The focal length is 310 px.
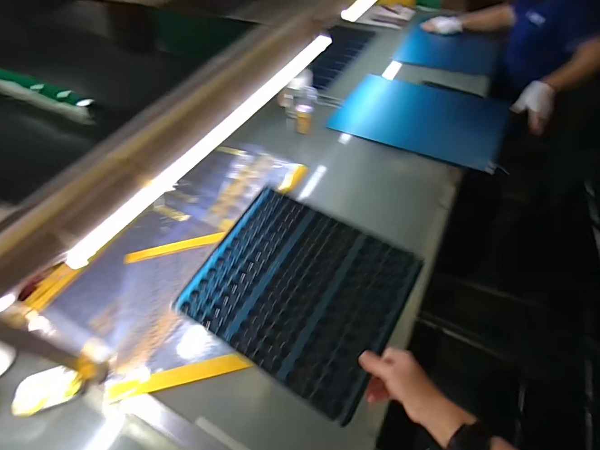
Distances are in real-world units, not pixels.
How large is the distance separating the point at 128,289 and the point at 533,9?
153.9cm

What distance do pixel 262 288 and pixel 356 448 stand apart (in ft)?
1.030

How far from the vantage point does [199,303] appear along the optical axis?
1.837 ft

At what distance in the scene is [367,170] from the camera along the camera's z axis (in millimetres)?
1122

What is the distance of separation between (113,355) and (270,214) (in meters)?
0.418

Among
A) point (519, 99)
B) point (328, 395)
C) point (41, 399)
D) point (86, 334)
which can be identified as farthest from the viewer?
point (519, 99)

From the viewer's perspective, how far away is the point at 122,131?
0.537 m

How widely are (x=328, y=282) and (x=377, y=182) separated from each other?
60.0 centimetres

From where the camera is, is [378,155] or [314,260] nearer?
[314,260]

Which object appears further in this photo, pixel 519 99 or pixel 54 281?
pixel 519 99

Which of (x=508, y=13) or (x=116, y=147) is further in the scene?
(x=508, y=13)

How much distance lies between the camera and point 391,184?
1.029 meters

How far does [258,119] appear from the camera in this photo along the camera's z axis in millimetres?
1100

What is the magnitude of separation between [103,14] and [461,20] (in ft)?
5.227

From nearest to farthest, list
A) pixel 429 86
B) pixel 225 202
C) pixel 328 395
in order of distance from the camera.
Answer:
pixel 328 395 < pixel 225 202 < pixel 429 86

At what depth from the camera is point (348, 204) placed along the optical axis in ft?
3.563

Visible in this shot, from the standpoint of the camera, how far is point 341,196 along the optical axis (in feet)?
3.652

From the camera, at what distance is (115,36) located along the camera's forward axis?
1499 mm

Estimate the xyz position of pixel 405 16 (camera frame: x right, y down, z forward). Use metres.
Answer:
(0.555, -1.090, 1.630)

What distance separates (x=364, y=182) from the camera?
109.8 centimetres

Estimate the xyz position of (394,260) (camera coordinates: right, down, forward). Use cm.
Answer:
(17.6, 6.7, 58.0)

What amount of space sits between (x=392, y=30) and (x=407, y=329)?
4.821ft

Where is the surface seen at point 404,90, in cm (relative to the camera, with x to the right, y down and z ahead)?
(42.6, -54.6, 126.8)
